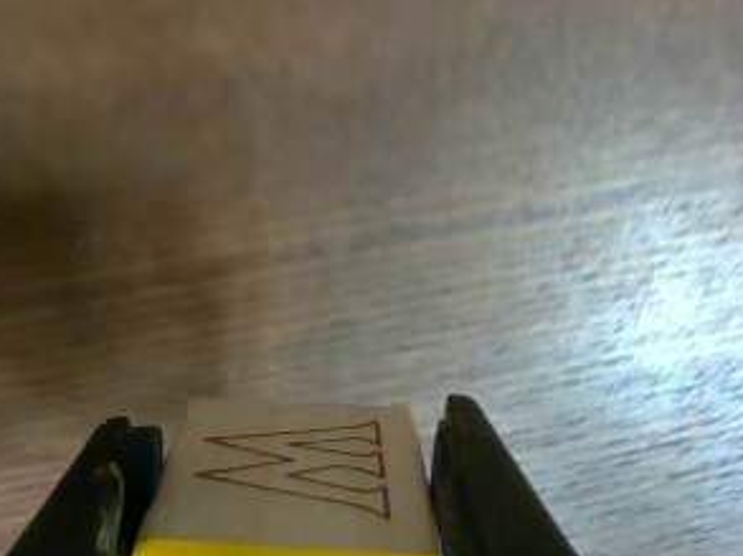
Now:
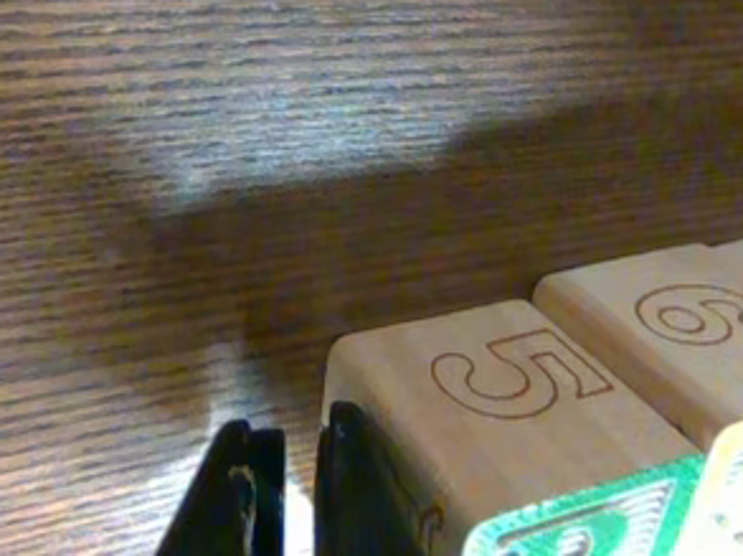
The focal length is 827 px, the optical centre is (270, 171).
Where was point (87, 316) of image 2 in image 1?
out of view
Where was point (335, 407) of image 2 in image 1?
on the gripper
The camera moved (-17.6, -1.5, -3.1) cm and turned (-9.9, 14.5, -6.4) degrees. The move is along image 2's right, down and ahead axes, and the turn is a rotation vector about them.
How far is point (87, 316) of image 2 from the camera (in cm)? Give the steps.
Same point in image 1: out of view, so can't triangulate
Estimated depth ~ 8.8 cm
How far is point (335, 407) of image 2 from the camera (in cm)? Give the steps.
Same point in image 1: it moves with the camera, so can't triangulate
Estimated depth ~ 8.9 cm
